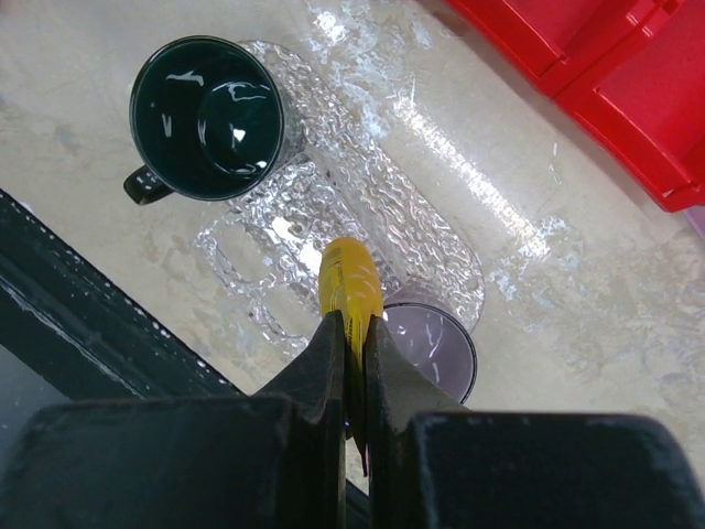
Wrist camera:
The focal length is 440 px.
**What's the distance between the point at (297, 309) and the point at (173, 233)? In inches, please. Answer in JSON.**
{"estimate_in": 5.0}

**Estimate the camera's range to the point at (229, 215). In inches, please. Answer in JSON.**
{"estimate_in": 12.1}

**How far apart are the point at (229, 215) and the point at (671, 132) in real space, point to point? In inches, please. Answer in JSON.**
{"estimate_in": 12.9}

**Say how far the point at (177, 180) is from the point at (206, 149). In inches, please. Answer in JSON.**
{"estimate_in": 2.8}

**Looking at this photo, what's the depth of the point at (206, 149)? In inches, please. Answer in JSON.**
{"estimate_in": 12.5}

